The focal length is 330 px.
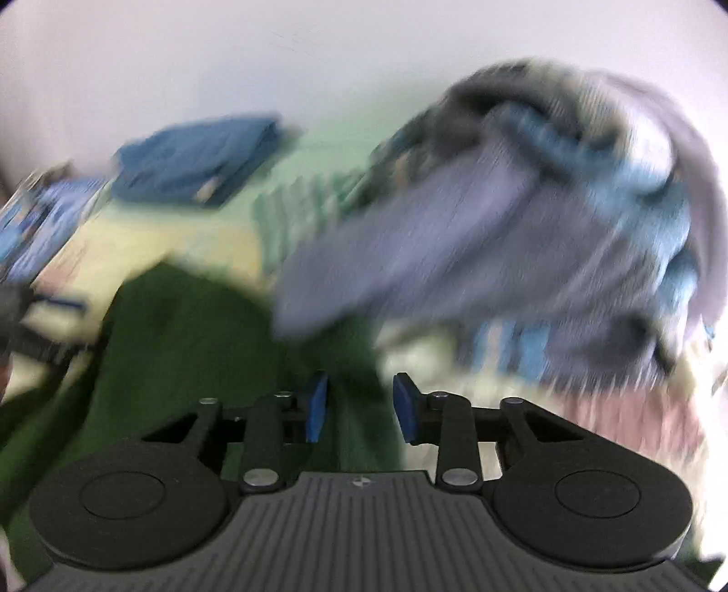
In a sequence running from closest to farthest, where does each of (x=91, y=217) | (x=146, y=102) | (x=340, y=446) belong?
(x=340, y=446), (x=91, y=217), (x=146, y=102)

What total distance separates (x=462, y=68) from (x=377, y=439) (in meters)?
0.390

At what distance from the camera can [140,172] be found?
1.170 feet

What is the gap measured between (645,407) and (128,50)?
85.2 cm

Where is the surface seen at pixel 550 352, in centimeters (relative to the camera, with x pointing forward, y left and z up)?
(18.9, -11.8, -3.5)

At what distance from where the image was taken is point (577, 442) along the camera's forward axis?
2.45 inches

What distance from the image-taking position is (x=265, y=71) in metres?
0.390

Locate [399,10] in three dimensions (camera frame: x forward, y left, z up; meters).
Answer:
(0.286, -0.042, 0.329)

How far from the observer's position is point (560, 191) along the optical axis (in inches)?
6.08

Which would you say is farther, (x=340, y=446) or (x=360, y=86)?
(x=360, y=86)

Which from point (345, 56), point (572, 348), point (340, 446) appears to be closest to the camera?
point (340, 446)

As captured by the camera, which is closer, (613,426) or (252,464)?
(252,464)

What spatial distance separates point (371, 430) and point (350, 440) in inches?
0.43

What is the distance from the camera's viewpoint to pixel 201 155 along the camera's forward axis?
1.182ft

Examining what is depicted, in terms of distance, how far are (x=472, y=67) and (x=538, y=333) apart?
314 mm

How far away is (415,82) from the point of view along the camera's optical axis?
1.153 ft

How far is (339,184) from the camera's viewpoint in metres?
0.274

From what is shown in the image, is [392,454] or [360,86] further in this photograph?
[360,86]

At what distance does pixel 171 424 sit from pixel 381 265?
11.6cm

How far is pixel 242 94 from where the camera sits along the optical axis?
0.426 metres

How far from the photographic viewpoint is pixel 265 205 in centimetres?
30.8

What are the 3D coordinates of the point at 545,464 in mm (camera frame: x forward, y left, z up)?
(58, -39, -35)

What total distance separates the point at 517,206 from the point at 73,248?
1.748ft
